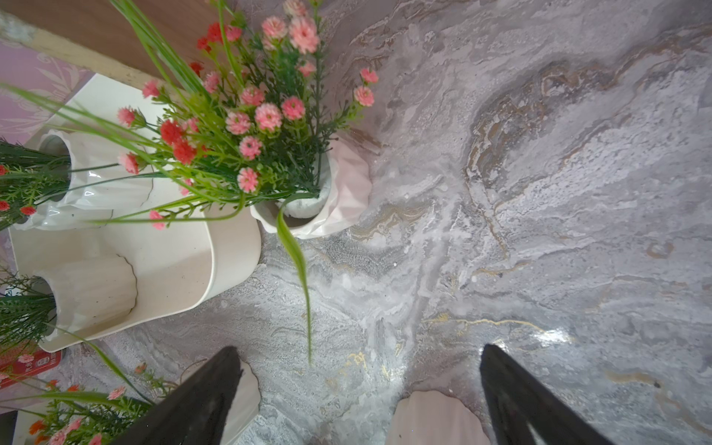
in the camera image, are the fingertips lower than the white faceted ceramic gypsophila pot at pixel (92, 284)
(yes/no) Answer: Yes.
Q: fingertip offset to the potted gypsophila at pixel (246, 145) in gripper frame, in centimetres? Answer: Travel 5.0 centimetres to the left, 6.5 centimetres up and 5.0 centimetres forward.
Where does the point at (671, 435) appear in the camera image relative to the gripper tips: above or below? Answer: In the camera image, the point at (671, 435) is below the gripper tips.
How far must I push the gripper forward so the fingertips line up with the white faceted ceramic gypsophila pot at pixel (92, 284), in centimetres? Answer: 19.3 centimetres or so.
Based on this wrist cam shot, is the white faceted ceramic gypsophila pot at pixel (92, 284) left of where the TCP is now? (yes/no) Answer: yes
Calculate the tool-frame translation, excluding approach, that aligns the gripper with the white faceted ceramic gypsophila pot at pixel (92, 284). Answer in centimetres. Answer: In gripper coordinates, pointing the fingers straight at the white faceted ceramic gypsophila pot at pixel (92, 284) calls for a shift of 35.2 centimetres to the left and 13.4 centimetres down.
